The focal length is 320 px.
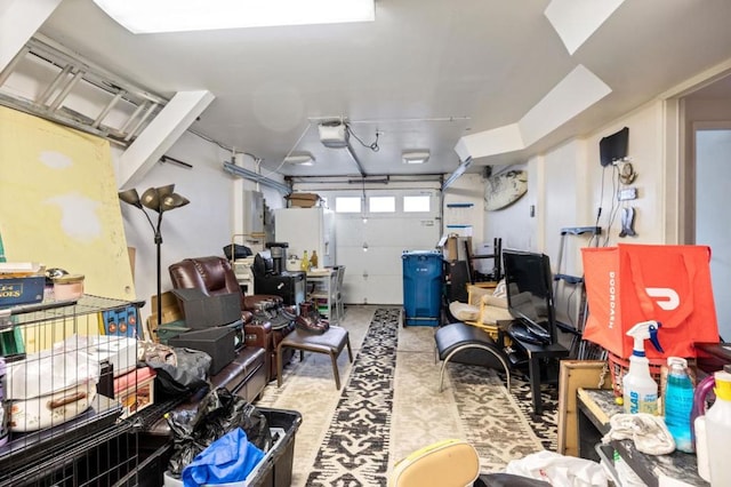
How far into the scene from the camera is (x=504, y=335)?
295 cm

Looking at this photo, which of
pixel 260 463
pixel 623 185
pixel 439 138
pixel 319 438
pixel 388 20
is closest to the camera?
pixel 260 463

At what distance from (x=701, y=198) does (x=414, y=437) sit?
10.8 feet

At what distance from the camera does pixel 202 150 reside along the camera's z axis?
148 inches

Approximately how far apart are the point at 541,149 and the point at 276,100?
114 inches

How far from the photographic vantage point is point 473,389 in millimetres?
2803

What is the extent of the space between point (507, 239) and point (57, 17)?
510cm

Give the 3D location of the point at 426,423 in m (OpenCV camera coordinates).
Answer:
(0.43, 1.28, 2.29)

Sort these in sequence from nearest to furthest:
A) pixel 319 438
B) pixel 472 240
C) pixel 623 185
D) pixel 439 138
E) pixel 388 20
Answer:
pixel 388 20 → pixel 319 438 → pixel 623 185 → pixel 439 138 → pixel 472 240

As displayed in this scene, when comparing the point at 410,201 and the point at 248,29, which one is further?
the point at 410,201

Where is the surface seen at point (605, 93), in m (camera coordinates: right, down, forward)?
(1.62, -1.01, 2.18)

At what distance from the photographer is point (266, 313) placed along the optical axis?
326 cm

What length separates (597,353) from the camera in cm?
254

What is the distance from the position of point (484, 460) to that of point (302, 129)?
338 cm

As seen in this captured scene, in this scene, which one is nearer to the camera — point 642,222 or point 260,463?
point 260,463

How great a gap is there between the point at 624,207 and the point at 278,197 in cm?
516

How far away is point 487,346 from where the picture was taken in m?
2.65

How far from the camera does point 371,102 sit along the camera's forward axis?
285cm

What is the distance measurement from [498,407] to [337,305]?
10.5 ft

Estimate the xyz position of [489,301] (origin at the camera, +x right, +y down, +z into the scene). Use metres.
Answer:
(1.34, 0.62, 3.48)

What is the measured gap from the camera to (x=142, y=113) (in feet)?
8.80

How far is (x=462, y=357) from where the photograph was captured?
271cm

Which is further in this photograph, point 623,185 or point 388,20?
point 623,185
